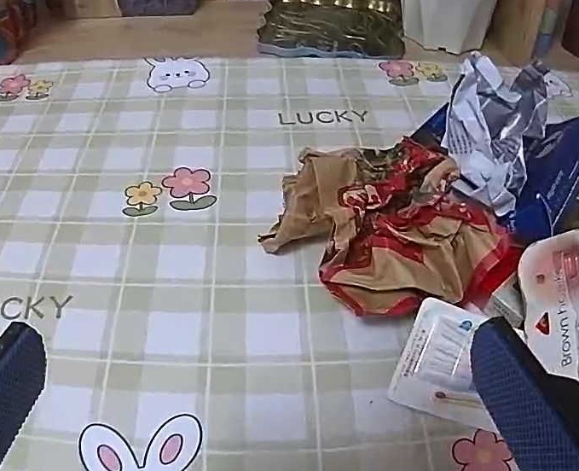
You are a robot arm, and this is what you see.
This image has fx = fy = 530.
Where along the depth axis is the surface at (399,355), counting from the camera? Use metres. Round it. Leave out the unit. 0.34
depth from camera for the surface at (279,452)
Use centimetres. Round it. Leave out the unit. 29
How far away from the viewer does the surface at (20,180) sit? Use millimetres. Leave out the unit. 436
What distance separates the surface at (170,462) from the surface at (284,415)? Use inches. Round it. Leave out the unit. 3
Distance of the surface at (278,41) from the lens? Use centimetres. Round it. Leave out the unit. 68
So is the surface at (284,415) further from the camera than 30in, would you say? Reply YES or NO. NO
